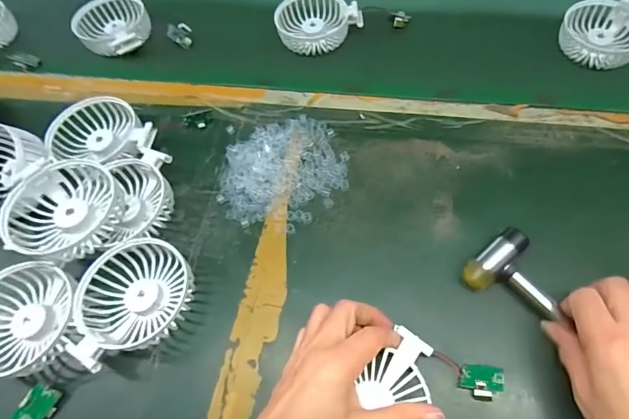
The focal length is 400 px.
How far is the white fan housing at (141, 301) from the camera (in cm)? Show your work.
Edge pixels: (73, 295), (193, 295)
Physical size ≈ 10.1 cm
Apparent size = 193 - 73 = 120 px
Distance = focal length * physical size / apparent size = 400 * 10.1 / 120 = 33.7 cm
